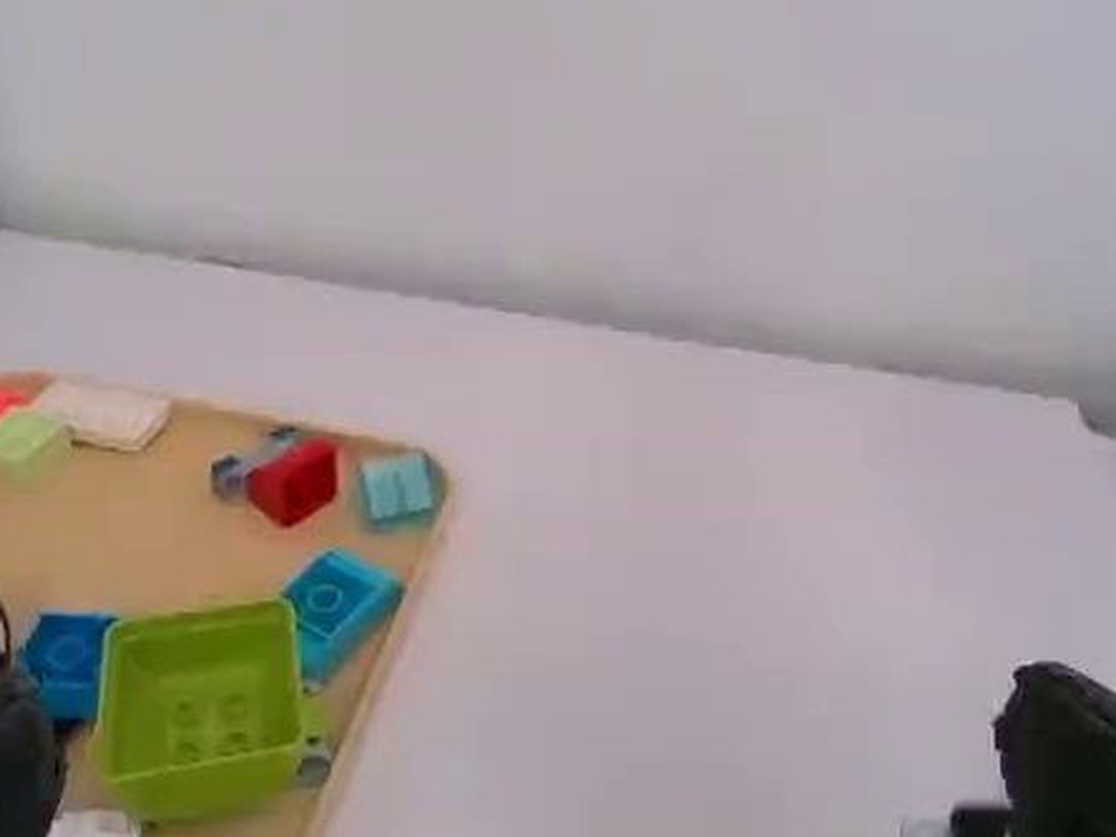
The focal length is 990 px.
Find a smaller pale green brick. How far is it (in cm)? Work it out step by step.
Location: (21, 443)
Edges: (8, 476), (31, 410)
Apparent size = √((31 − 8)² + (476 − 410)²) = 70 px
Real size ≈ 3.4 cm
Distance = focal length × real size / apparent size = 990 × 3.4 / 70 = 48.1 cm
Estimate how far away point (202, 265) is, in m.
0.637
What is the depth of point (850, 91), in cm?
52.3
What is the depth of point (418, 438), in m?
0.505
